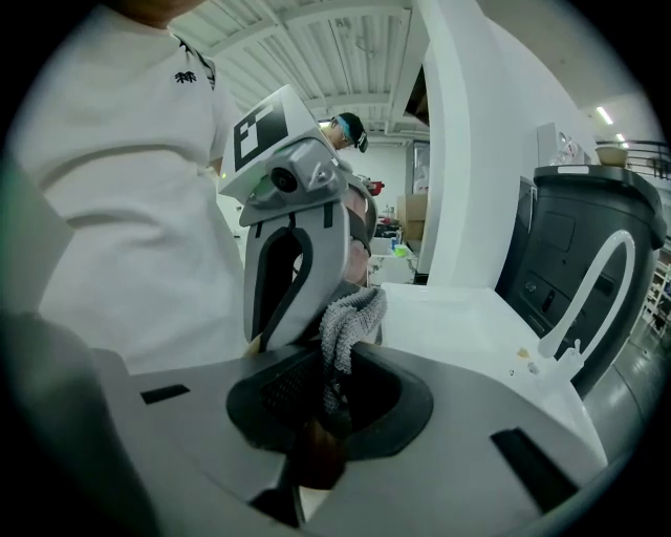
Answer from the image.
| range to point (441, 306) (centimeters) | 50.3 |
| depth to point (449, 324) (centimeters) | 43.6 |
| point (425, 352) distance from lens (centimeters) | 36.7 |
| depth difference (point (424, 187) farther than point (348, 344)) (centimeters) | 189.2 |
| lens-to-point (304, 275) distance (centimeters) | 9.2 |
| point (265, 239) depth value (centimeters) | 11.2 |
| Euclidean point (304, 275)–point (265, 239) (centimeters) | 4.7 |
